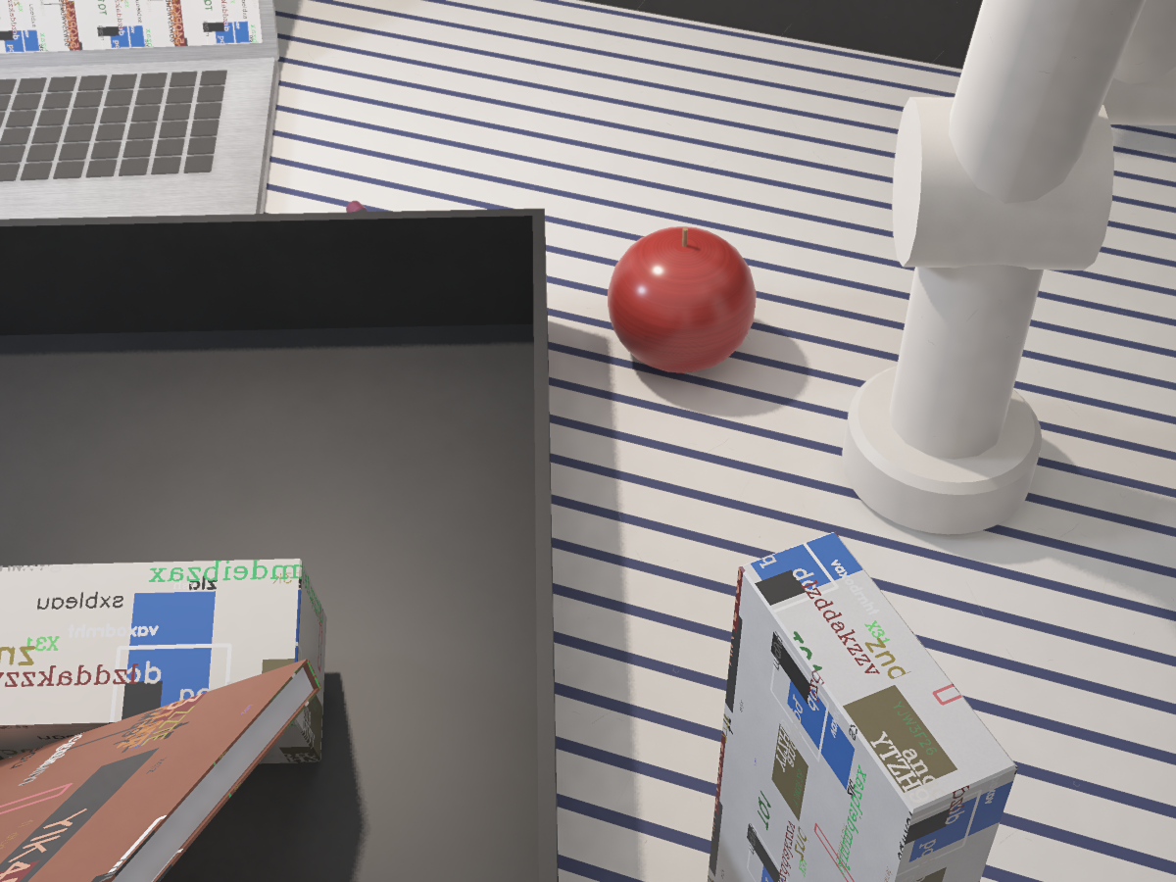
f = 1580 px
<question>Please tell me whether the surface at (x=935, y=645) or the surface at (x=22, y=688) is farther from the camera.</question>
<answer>The surface at (x=935, y=645)</answer>
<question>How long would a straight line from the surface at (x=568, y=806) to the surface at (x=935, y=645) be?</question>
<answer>18.1 cm</answer>
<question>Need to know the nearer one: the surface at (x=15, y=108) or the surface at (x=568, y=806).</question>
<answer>The surface at (x=568, y=806)</answer>
